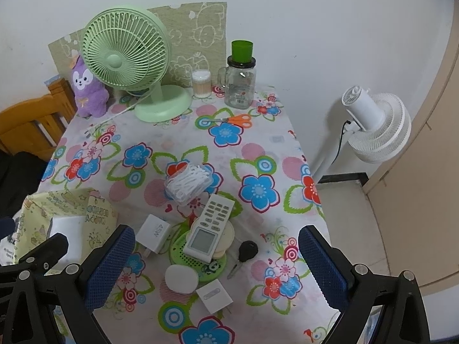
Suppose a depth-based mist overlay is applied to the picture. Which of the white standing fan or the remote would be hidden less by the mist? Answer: the remote
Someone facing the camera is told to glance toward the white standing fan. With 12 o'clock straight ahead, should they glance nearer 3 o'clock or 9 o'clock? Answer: 9 o'clock
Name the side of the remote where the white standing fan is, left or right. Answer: right
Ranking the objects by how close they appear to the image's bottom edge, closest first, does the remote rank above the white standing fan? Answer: yes
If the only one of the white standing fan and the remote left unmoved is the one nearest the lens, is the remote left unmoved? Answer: yes
